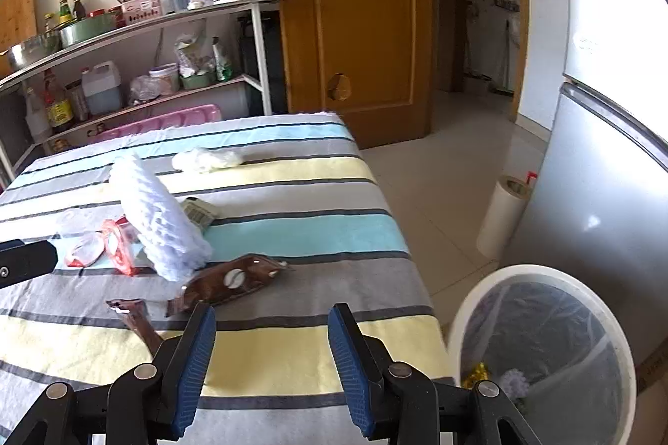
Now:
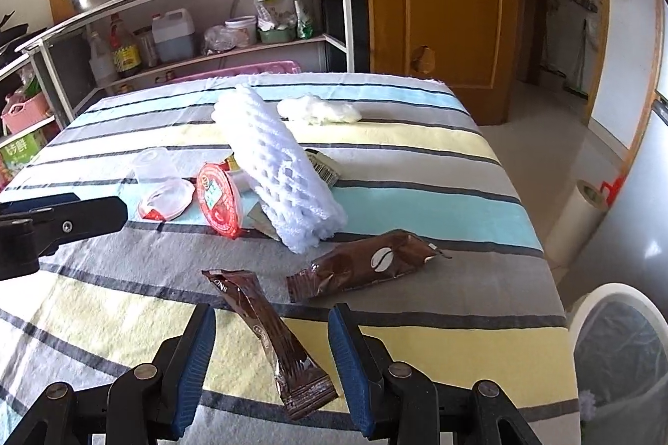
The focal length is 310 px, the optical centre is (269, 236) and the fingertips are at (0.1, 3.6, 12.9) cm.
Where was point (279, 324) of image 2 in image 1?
[150, 331]
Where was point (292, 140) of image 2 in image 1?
[166, 194]
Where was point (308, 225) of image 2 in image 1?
[173, 259]
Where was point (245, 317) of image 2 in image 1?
[137, 333]
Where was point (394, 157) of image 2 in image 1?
[266, 193]
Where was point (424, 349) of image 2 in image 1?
[274, 346]
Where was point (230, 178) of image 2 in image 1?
[122, 229]
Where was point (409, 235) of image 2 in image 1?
[256, 257]
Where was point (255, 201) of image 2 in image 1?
[142, 245]
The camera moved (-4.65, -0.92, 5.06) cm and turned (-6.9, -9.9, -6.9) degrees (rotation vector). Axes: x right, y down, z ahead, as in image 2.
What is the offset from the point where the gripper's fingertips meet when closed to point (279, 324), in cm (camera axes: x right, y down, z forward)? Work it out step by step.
Match in image 1: (150, 331)
Lens distortion: too large to triangulate
Depth by eye ≈ 12.3 cm
Right of the camera = (x − centre x) × depth / focal length = (279 − 269) × 12.3 / 310 = 0.4 cm
Down from the camera = (y − centre y) × depth / focal length = (324 − 236) × 12.3 / 310 = 3.5 cm
Offset = (right, down, depth) − fingertips = (0.4, 3.5, 12.3) − (0.1, 3.6, 12.9) = (0.3, -0.1, -0.6) cm
Would the fingertips close on that exact spot? yes
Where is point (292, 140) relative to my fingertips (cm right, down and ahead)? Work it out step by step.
Match in image 1: (166, 194)
Lens distortion: too large to triangulate
Depth by eye ≈ 16.5 cm
Right of the camera ≈ 1.3 cm
Down from the camera ≈ -5.3 cm
Offset = (right, down, depth) − fingertips = (1.3, -5.3, 16.5) − (0.1, 3.6, 12.9) = (1.2, -8.9, 3.6) cm
Would the fingertips close on that exact spot? no
